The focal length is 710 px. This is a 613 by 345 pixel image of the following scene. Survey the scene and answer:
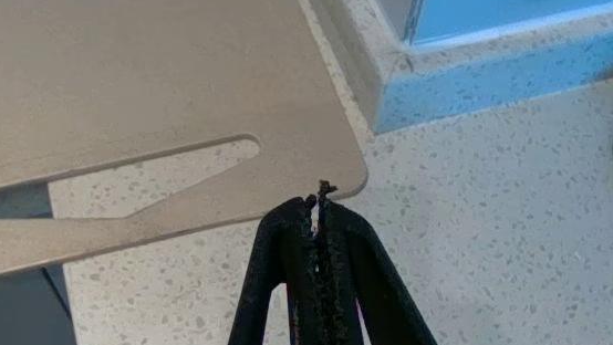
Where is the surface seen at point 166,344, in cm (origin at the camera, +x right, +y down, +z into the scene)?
(-6.3, 7.7, 31.0)

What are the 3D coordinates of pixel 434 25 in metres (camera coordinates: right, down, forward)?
(0.059, -0.068, 0.353)

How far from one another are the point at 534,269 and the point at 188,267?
6.57 inches

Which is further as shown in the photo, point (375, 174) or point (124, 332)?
point (375, 174)

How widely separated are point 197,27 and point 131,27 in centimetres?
3.8

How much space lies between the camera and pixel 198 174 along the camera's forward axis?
0.363 meters

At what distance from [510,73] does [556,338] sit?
0.136 metres

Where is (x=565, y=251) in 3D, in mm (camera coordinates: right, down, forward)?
(126, 40, 358)

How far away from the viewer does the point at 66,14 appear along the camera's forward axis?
0.411m

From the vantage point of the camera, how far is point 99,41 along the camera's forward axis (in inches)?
15.83

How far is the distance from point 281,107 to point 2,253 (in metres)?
0.160

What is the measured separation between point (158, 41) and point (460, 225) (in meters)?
0.193

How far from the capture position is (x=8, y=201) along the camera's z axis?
0.347 m

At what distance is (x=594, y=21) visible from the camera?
38.2 centimetres

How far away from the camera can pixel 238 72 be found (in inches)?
15.63

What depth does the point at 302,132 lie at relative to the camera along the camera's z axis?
0.378 m

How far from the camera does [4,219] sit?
342mm

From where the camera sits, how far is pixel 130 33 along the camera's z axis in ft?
1.334

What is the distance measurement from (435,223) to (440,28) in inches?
3.71
